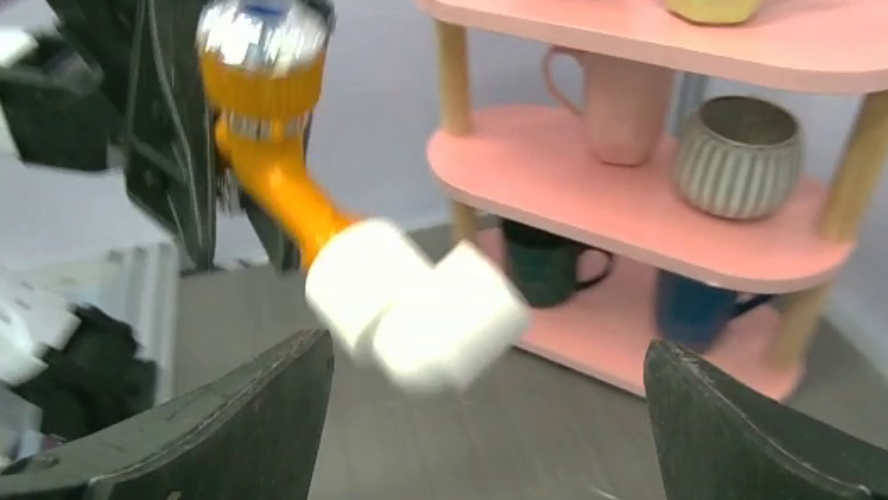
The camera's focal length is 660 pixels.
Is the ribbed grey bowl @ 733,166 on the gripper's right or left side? My answer: right.
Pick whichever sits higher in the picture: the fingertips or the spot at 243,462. In the picture, the fingertips appear higher than the spot at 243,462.
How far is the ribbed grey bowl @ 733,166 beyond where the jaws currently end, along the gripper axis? Still 30.7 cm.
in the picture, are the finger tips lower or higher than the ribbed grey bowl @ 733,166 The finger tips are lower in the picture.
